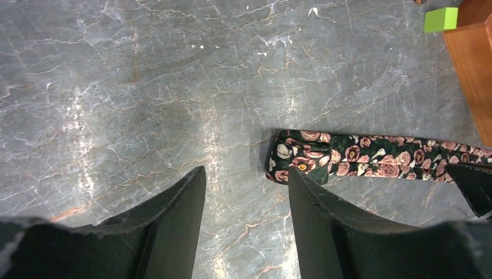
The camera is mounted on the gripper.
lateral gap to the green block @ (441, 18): 9.4 in right
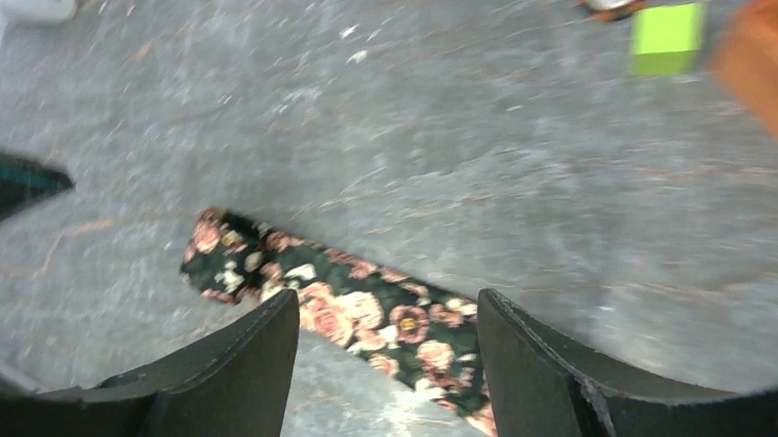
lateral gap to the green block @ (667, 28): 5.5 in right
